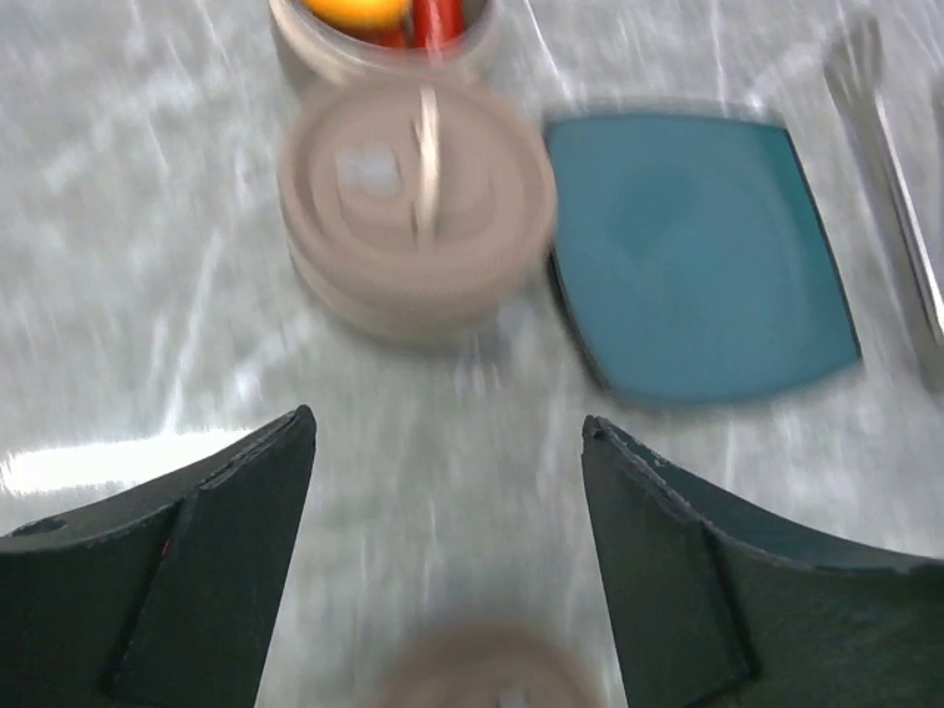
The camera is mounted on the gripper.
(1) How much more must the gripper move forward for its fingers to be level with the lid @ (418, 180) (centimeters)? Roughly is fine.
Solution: 12
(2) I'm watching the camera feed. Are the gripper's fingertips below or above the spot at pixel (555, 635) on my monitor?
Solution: above
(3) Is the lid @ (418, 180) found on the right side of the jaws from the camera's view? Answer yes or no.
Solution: no
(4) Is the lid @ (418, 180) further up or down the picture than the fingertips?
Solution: up
